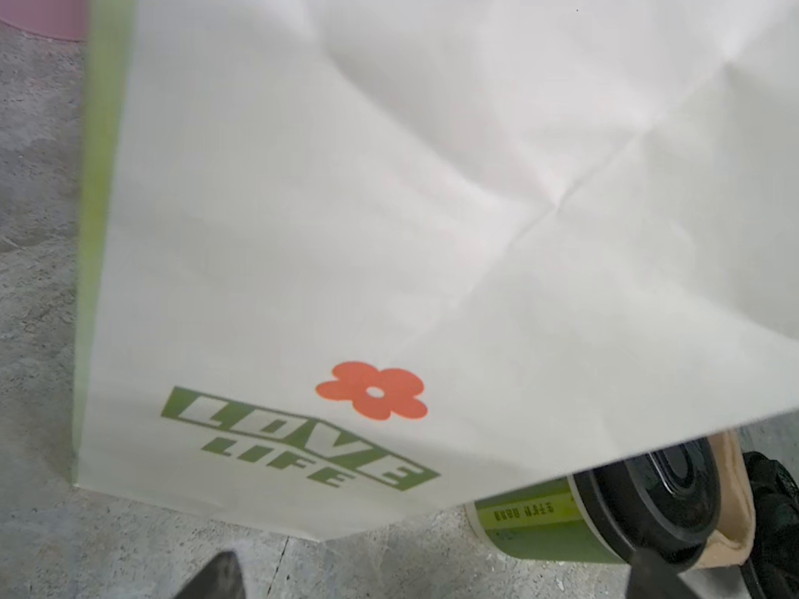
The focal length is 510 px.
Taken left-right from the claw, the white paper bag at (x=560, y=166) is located 16 millimeters to the right.
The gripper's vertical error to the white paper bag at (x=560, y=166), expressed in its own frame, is 72 millimeters up.
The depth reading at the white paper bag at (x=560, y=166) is 61 millimeters.
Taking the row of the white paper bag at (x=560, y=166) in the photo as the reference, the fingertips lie below it.
